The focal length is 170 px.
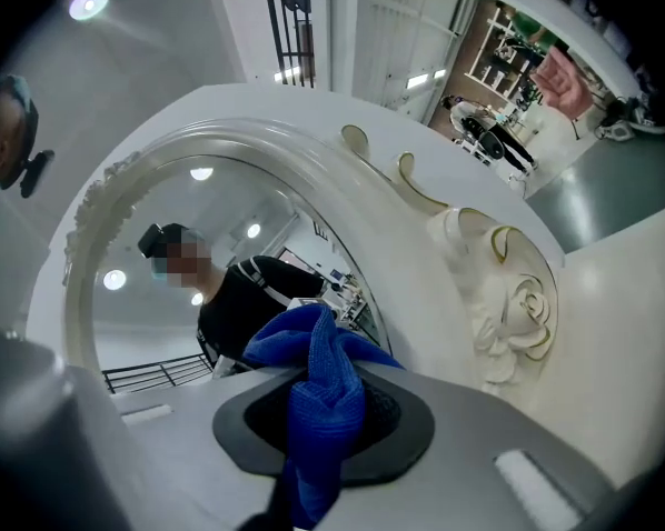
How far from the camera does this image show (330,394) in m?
0.069

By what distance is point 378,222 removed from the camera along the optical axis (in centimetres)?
13.7

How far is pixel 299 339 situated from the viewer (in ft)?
0.308

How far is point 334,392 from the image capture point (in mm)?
71

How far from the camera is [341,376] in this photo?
7.9 cm

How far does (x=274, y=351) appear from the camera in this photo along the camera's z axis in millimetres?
91

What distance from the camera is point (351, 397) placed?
0.223ft

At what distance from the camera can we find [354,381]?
0.248 feet
